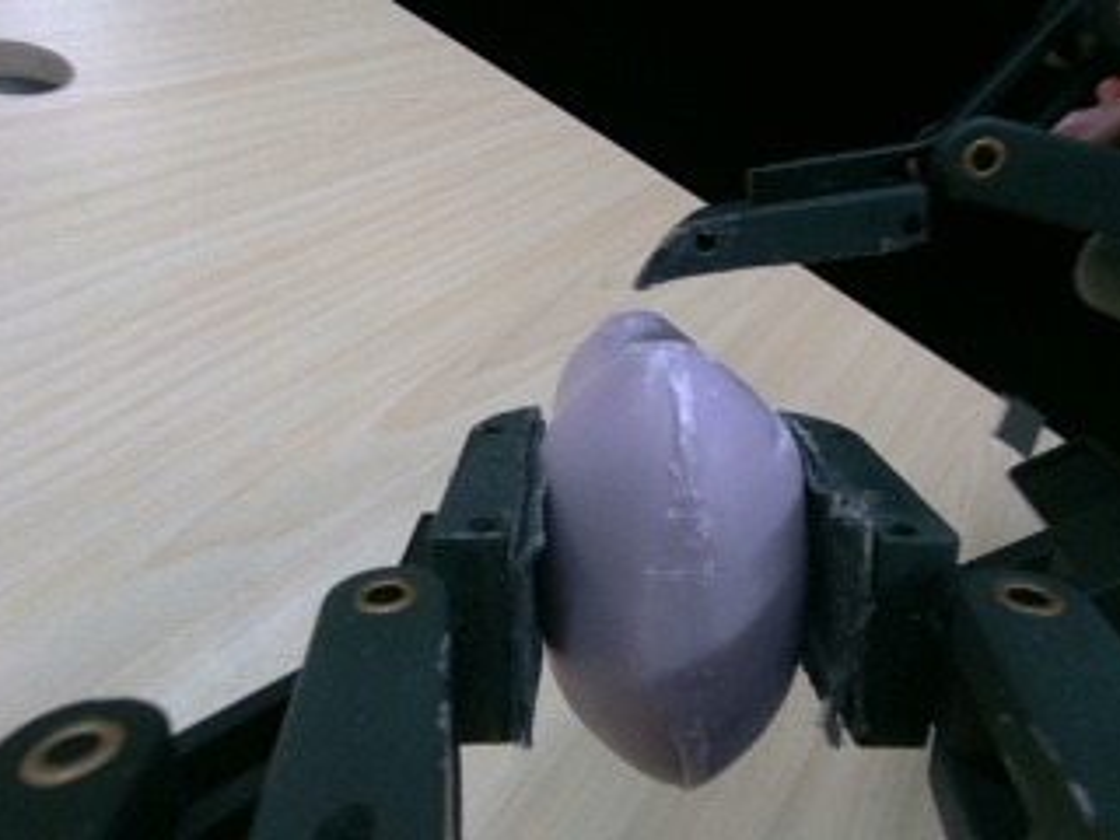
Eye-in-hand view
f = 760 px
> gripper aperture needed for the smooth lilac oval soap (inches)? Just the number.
1.1
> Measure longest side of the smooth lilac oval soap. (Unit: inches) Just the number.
1.9
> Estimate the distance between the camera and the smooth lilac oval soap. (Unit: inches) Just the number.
3.0
